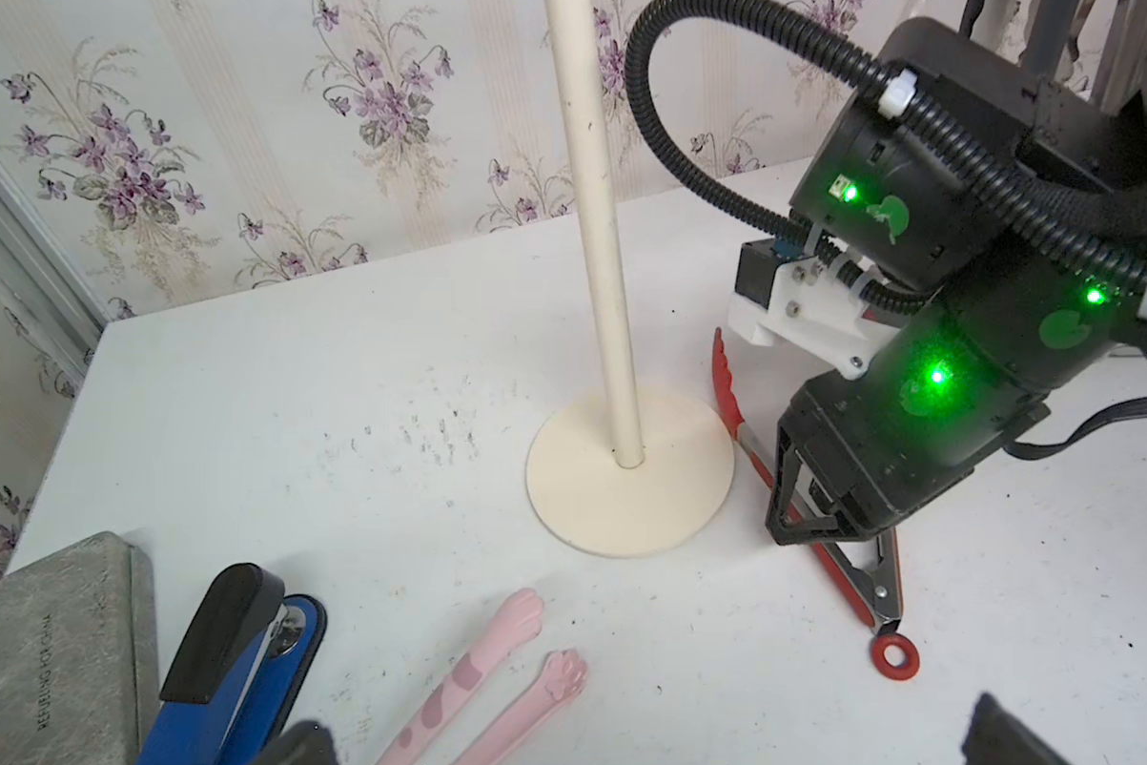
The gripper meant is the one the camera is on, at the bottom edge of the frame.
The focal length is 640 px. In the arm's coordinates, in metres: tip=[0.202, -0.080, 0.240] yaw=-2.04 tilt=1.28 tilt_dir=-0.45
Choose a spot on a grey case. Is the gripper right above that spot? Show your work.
Grey case: at (56, 694)
Going straight down, the gripper lands: below the picture
Gap right in the picture ≈ -0.308 m
Gap up in the picture ≈ 0.096 m
Picture right, in the arm's axes = (cos(yaw), sin(yaw)) = (cos(-2.04), sin(-2.04)) = (-0.452, -0.892)
Picture up, in the arm's axes = (-sin(yaw), cos(yaw)) = (0.892, -0.452)
Move = gap right × picture right + gap up × picture up = -0.308 × (-0.452, -0.892) + 0.096 × (0.892, -0.452) = (0.225, 0.231) m
Target = tip + move = (0.202, -0.080) + (0.225, 0.231) = (0.427, 0.151) m
Distance to move = √(0.225² + 0.231²) = 0.322 m
Lined up (within 0.02 m)? 0.322 ≥ 0.02, so no
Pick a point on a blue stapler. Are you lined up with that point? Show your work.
Blue stapler: at (224, 714)
Going straight down, the gripper lands: below the picture
Gap right in the picture ≈ -0.217 m
Gap up in the picture ≈ 0.085 m
Picture right, in the arm's axes = (cos(yaw), sin(yaw)) = (cos(-2.04), sin(-2.04)) = (-0.452, -0.892)
Picture up, in the arm's axes = (-sin(yaw), cos(yaw)) = (0.892, -0.452)
Move = gap right × picture right + gap up × picture up = -0.217 × (-0.452, -0.892) + 0.085 × (0.892, -0.452) = (0.174, 0.155) m
Target = tip + move = (0.202, -0.080) + (0.174, 0.155) = (0.376, 0.075) m
Distance to move = √(0.174² + 0.155²) = 0.233 m
Lined up (within 0.02 m)? 0.233 ≥ 0.02, so no
